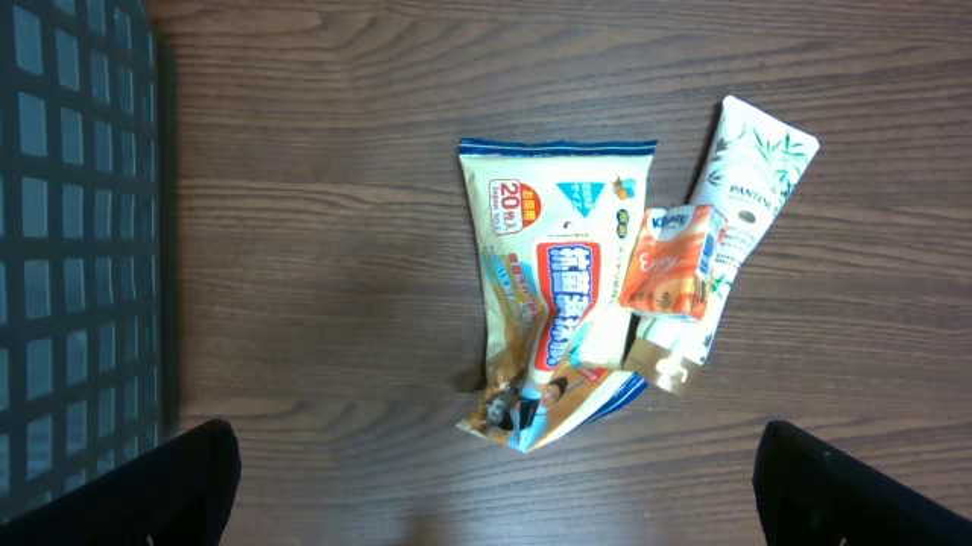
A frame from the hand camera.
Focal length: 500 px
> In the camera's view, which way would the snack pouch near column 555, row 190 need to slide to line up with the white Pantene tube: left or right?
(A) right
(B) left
(A)
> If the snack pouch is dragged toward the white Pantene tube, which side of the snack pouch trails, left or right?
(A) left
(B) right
(A)
